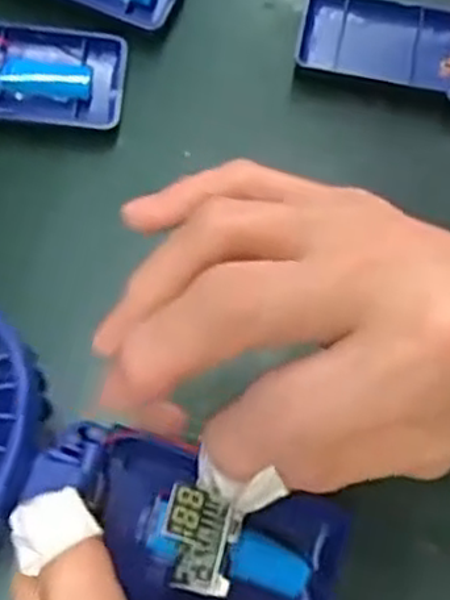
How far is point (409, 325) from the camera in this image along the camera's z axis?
18.6 centimetres

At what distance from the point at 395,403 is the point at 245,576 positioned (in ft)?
0.309

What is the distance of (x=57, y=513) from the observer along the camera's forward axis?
231 millimetres

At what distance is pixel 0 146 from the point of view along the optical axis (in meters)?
0.360

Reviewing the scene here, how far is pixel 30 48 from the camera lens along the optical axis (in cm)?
35.3

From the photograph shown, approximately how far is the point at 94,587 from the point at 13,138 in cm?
20.5

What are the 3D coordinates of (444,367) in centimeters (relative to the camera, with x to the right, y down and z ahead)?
(4.8, 1.5, 19.0)

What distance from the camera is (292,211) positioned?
8.29 inches

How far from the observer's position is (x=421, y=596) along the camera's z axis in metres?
0.292

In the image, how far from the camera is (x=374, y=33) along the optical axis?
36.9 cm

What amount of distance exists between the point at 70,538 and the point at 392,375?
0.315ft

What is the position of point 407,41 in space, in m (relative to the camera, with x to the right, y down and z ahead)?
(0.081, -0.114, 0.367)

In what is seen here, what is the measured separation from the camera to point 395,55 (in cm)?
36.8

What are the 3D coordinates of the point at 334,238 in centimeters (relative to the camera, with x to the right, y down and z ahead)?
(2.6, -1.5, 20.5)

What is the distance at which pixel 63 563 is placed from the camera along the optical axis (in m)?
0.224
